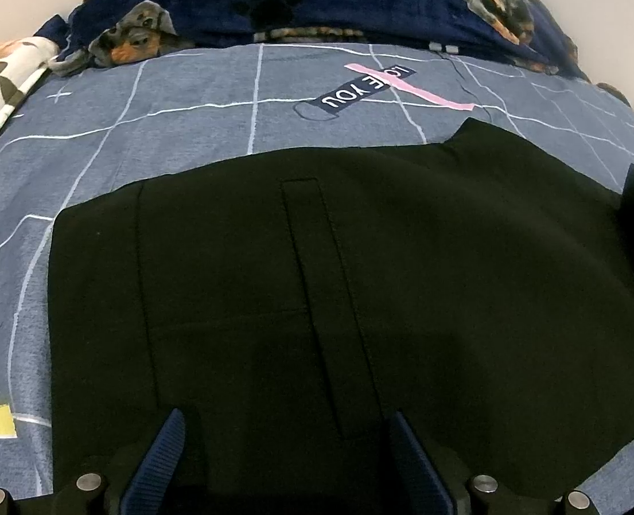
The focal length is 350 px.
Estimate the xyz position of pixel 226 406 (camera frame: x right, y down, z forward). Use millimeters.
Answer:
(-31, 51, 112)

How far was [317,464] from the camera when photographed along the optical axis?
0.343 ft

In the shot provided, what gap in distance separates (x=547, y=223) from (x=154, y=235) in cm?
21.3

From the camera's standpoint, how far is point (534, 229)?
0.560ft

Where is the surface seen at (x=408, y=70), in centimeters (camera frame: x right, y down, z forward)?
(10.0, -20.4, 33.5)

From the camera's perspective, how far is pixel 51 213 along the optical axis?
178mm

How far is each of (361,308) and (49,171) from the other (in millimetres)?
257

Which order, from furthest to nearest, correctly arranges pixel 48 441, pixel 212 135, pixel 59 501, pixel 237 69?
1. pixel 237 69
2. pixel 212 135
3. pixel 48 441
4. pixel 59 501

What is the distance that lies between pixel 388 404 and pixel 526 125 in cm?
32.7

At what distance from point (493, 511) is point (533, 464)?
0.074m

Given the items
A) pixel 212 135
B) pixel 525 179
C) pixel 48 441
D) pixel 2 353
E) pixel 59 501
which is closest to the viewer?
pixel 59 501

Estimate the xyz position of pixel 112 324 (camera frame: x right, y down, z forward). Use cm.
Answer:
(-7.9, 2.3, 11.8)

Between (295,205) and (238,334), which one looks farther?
(295,205)

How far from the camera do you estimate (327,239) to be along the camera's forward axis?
0.146m

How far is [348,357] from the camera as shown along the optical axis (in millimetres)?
125

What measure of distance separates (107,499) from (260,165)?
0.146 m

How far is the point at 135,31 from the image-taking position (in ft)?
1.058

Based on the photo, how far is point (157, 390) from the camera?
11.0cm

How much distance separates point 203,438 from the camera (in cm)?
10.5

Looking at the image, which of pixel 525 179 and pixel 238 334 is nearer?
pixel 238 334

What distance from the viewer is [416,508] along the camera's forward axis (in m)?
0.075

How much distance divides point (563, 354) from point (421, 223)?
9.3cm
